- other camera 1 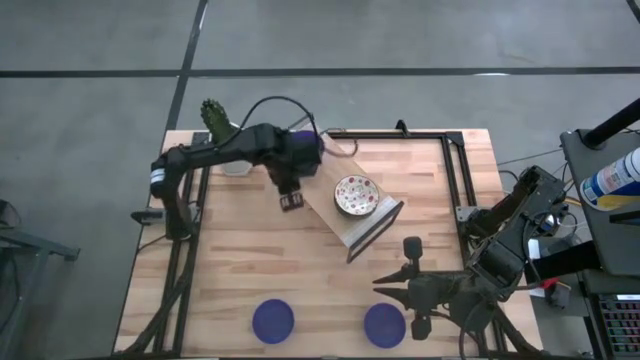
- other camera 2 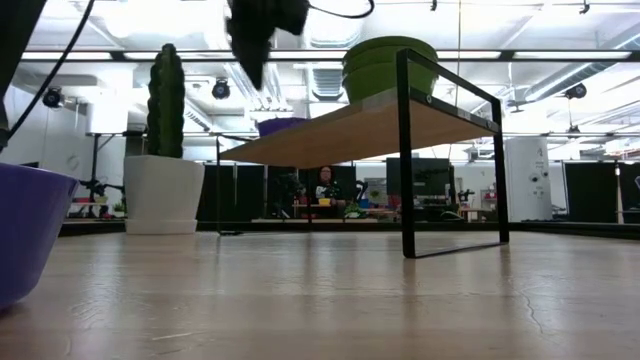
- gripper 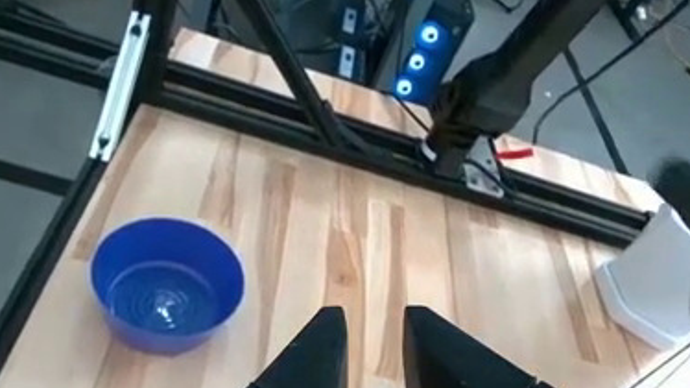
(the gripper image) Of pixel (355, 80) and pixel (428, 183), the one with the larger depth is pixel (355, 80).
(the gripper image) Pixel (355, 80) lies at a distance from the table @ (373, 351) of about 162.0 cm.
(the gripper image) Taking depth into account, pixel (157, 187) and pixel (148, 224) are 10.0 cm apart.
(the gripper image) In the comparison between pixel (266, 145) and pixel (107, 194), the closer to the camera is pixel (107, 194).
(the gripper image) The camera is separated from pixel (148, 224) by 50.4 cm.
